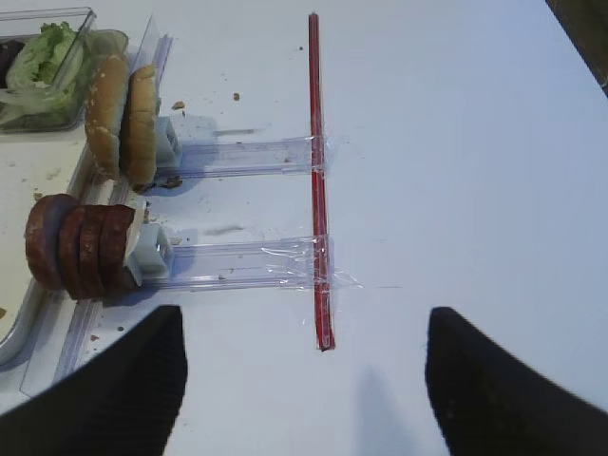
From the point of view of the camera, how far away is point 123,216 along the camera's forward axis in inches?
12.02

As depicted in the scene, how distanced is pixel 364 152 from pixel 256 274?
0.15 m

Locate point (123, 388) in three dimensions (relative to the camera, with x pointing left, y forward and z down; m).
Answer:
(0.033, 0.084, 0.031)

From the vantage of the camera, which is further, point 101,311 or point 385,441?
point 101,311

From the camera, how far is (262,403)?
280mm

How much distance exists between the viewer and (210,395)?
28.5 cm

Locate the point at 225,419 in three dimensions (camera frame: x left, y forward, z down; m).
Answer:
(0.048, 0.276, 0.122)

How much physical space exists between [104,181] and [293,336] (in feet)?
0.71

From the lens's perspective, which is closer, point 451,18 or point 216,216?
point 216,216

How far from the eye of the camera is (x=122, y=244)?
0.29 meters

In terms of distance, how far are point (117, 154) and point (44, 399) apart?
274mm

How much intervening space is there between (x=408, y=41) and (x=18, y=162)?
1.309 ft

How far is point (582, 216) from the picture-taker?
0.35 metres

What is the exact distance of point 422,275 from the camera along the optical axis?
12.84 inches

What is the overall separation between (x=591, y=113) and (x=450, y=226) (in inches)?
7.34

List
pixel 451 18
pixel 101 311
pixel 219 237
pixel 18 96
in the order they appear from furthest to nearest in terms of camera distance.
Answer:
1. pixel 451 18
2. pixel 18 96
3. pixel 219 237
4. pixel 101 311

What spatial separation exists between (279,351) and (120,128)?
0.19 metres

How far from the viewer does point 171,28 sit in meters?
0.54

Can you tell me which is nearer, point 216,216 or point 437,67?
point 216,216

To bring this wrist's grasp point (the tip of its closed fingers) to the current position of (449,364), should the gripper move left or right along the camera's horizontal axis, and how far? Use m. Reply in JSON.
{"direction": "right", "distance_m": 0.031}

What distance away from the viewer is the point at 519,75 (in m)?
0.45

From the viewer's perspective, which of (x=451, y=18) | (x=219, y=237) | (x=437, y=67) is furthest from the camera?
(x=451, y=18)

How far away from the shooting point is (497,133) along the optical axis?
0.41 metres

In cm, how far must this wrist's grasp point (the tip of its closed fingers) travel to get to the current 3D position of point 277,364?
18.7

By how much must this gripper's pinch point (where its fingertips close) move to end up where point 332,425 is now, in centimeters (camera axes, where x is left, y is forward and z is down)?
(-1.5, 15.2, 9.0)

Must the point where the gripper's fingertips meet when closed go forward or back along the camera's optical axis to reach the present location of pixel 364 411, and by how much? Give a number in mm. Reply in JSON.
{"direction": "forward", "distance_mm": 155}

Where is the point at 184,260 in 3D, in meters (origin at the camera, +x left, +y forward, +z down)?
(0.091, 0.345, 0.035)
